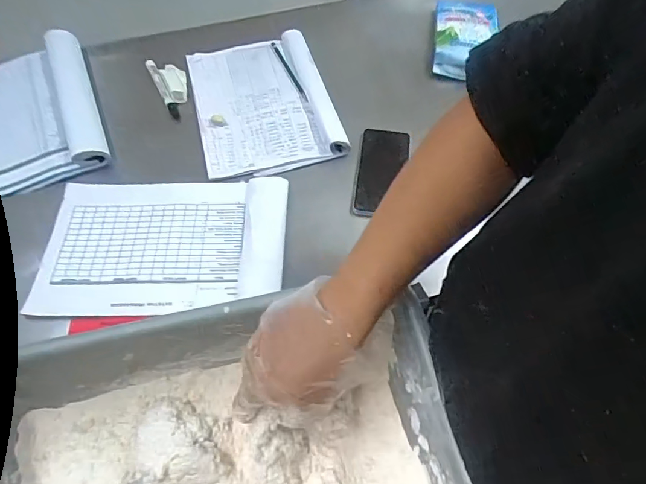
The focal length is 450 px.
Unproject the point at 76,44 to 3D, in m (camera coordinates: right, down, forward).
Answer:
(-0.455, -0.366, 0.834)

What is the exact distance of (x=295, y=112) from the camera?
2.501ft

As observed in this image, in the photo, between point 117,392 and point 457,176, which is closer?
point 457,176

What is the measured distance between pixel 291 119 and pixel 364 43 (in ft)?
0.929

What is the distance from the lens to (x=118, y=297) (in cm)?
59.1

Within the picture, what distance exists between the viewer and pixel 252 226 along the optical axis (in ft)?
2.119

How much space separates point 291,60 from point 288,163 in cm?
30.2

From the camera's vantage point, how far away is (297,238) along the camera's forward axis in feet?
2.079

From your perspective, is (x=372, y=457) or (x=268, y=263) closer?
(x=372, y=457)

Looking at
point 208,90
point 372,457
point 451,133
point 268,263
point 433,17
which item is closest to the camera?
point 451,133

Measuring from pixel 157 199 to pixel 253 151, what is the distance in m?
0.164

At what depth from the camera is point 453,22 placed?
849 millimetres

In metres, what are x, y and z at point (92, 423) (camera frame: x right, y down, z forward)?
(-0.258, 0.204, 0.506)

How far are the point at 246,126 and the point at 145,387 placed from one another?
0.435 meters

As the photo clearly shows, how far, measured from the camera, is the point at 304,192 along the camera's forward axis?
2.190 ft

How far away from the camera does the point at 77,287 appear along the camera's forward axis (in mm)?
600

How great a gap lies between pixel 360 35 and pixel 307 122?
0.861ft

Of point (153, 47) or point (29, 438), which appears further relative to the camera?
point (153, 47)

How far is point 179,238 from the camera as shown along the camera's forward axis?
636 mm

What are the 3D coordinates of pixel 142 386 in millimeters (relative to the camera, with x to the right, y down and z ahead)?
(-204, 163, 509)

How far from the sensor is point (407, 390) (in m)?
0.445

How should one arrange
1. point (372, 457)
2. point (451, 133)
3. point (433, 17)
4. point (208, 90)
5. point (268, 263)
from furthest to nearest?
point (433, 17) → point (208, 90) → point (268, 263) → point (372, 457) → point (451, 133)

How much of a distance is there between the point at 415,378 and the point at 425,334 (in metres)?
0.056
